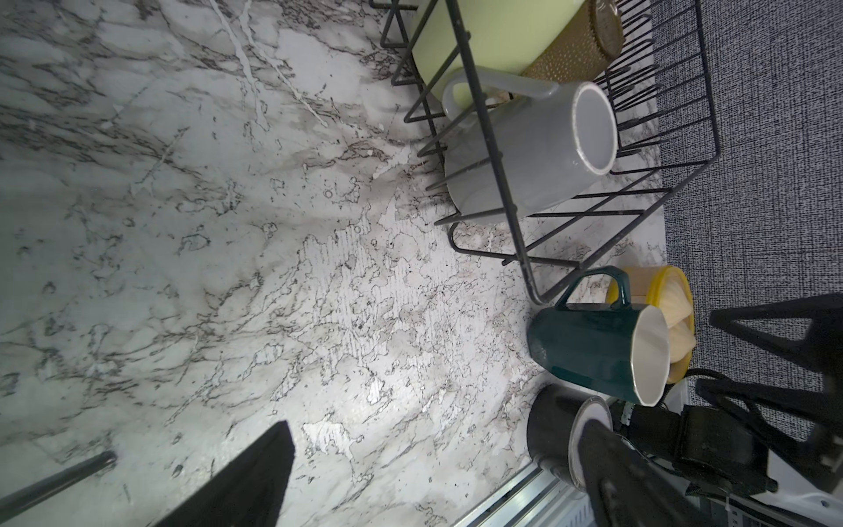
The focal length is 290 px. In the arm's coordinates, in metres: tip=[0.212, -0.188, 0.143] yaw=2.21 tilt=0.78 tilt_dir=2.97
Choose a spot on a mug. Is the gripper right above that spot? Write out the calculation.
Mug: pixel (589, 348)
Going straight down, the gripper lands at: (316, 356)
Offset right in the picture: about 0.219 m
Offset up in the picture: about -0.008 m (as if seen from straight overhead; perspective puts the point's pixel above the landing spot)
Picture right, in the arm's axes = (cos(yaw), sin(yaw)) = (cos(2.21), sin(2.21)) = (-0.597, 0.803)
Picture up, in the arm's axes = (-sin(yaw), cos(yaw)) = (-0.803, -0.597)
Move = offset right * picture right + offset up * picture up = 0.219 * (-0.597, 0.803) + (-0.008) * (-0.803, -0.597) = (-0.124, 0.181) m
Goal = tip + move = (0.212, -0.188) + (-0.124, 0.181) = (0.088, -0.007) m
Distance to move = sqrt((-0.124)^2 + 0.181^2) = 0.219 m
Lined up (within 0.02 m)? 0.219 >= 0.02, so no
